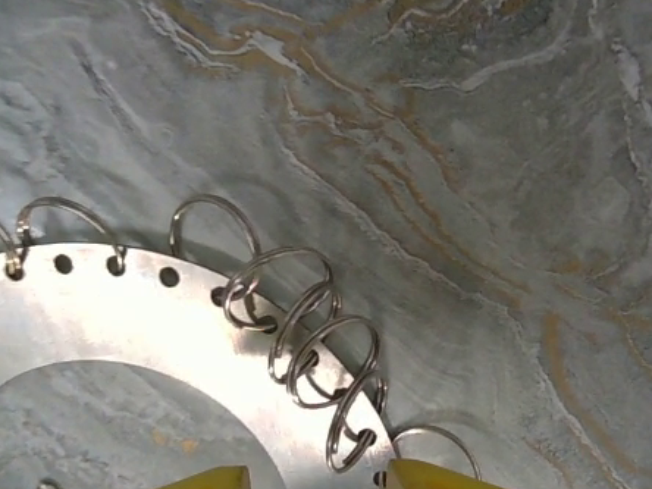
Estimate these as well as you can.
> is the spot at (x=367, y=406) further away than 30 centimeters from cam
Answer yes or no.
no
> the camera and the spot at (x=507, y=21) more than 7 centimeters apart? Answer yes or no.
yes
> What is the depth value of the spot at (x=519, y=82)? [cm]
10.9 centimeters
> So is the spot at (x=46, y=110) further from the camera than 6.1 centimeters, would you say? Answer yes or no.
yes
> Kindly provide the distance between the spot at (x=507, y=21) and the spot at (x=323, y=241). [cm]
5.3 centimeters
